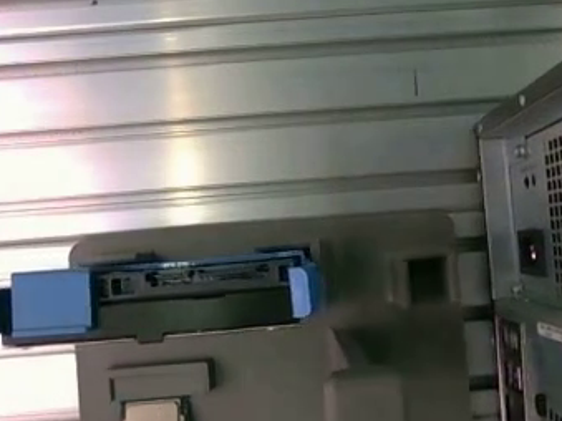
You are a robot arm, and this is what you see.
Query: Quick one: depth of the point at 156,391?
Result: about 361 mm
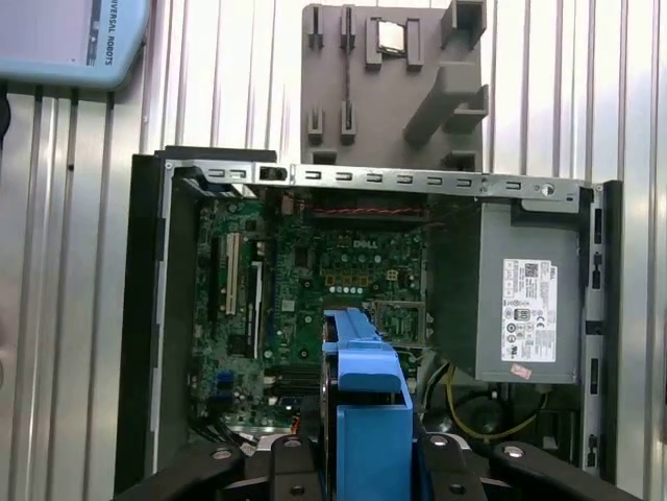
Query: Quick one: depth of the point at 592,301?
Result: about 307 mm
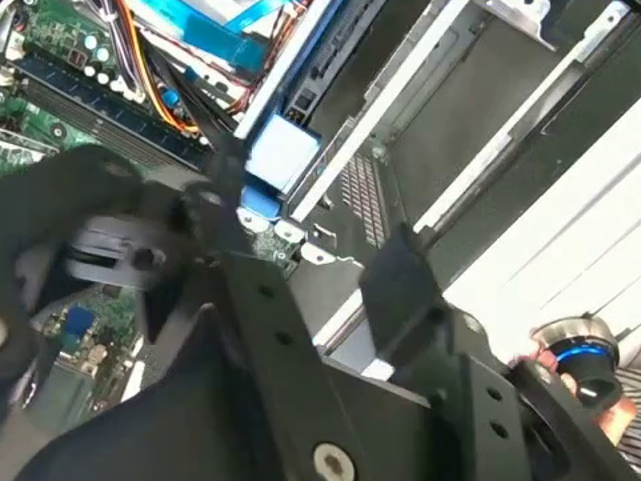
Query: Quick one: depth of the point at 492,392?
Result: about 94 mm
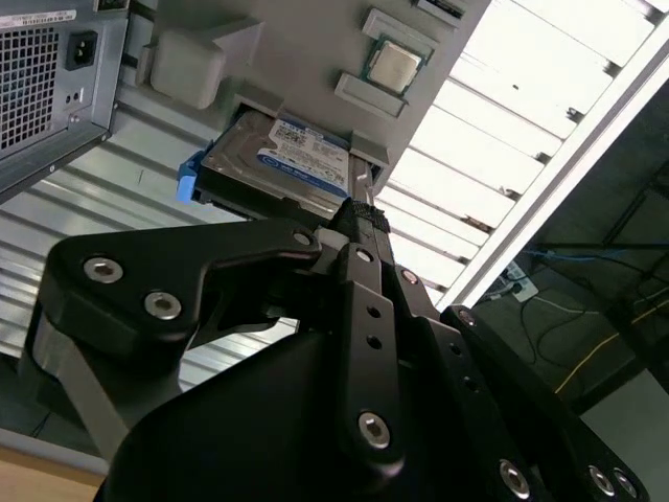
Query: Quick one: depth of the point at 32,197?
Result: about 401 mm
